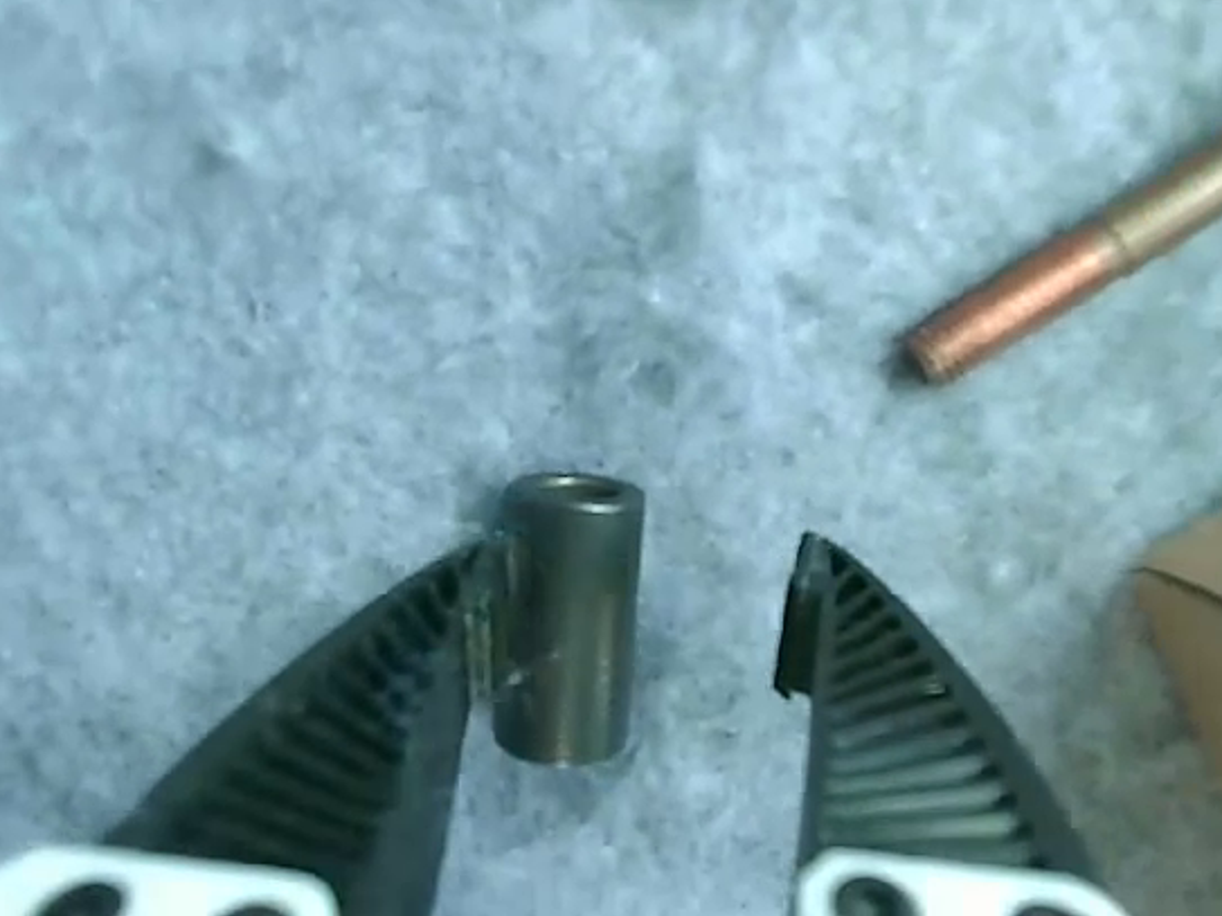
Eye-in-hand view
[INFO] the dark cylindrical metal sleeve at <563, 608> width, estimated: 1.7 centimetres
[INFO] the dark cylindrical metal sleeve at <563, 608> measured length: 3.3 centimetres
